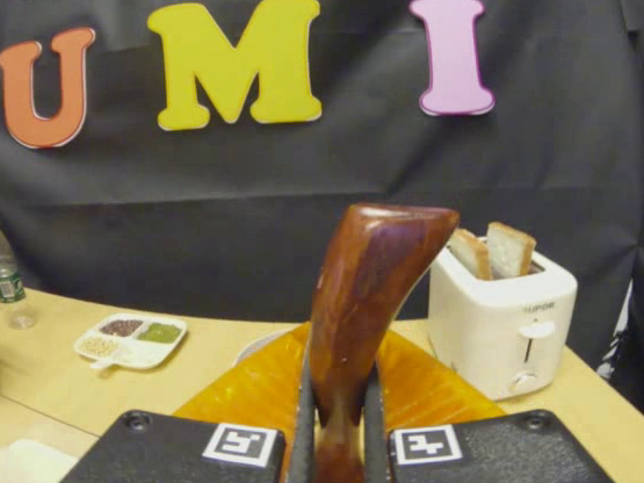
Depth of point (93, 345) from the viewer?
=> approximately 492 millimeters
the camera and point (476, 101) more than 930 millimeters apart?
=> no
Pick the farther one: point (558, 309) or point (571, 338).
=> point (571, 338)
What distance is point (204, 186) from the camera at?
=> approximately 740 millimeters
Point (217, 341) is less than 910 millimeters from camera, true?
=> yes
